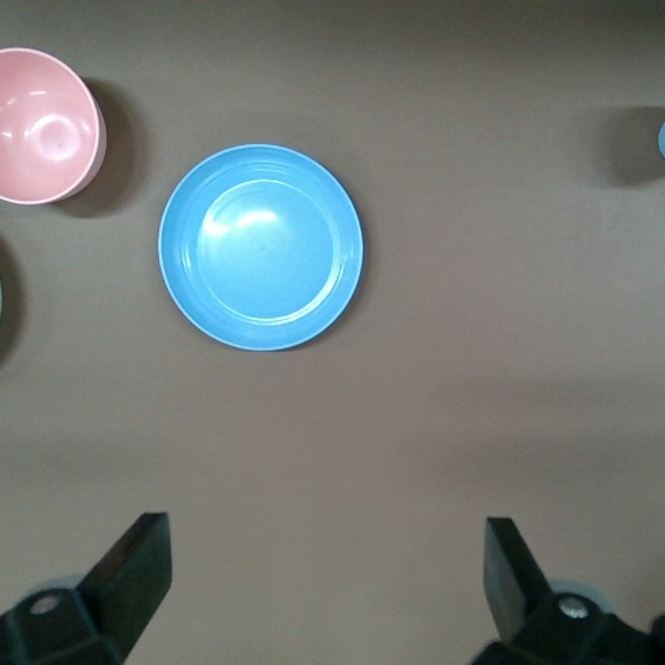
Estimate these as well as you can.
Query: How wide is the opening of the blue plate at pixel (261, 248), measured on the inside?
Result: 18.9 centimeters
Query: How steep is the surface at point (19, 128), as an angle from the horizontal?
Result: 25 degrees
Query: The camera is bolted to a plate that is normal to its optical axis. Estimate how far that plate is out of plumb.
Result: 83 degrees
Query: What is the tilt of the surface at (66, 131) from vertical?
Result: 81 degrees
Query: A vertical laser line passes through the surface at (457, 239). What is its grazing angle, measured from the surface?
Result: 90 degrees
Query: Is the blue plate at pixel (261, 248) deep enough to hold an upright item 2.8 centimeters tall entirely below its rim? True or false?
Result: false
